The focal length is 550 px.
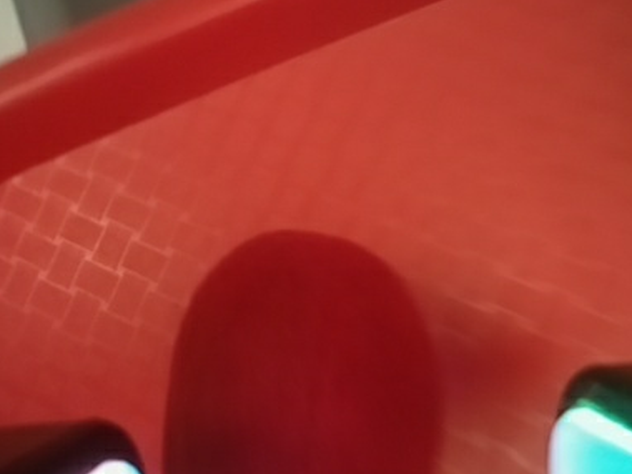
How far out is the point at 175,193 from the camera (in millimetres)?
125

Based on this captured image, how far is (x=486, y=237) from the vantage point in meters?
0.116

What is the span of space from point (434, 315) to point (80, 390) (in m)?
0.078

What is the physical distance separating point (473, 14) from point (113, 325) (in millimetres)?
107

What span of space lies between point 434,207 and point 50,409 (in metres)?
0.095

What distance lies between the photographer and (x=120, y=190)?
0.127 meters

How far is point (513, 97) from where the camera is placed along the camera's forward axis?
12.0 centimetres

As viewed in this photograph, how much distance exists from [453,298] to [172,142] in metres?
0.072

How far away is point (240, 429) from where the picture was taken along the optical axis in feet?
0.368

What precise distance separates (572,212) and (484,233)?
0.065 ft

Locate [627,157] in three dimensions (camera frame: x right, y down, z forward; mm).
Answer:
(68, -18, 115)

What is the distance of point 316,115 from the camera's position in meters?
0.125

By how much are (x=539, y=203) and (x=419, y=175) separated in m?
0.027

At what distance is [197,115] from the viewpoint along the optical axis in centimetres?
12.8

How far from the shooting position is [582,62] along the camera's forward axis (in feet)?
0.392

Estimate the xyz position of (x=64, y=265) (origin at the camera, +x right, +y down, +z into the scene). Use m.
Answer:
(-0.057, 0.006, 0.126)

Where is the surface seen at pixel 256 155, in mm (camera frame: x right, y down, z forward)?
(-13, -18, 125)

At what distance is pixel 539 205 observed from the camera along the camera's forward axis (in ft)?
0.379
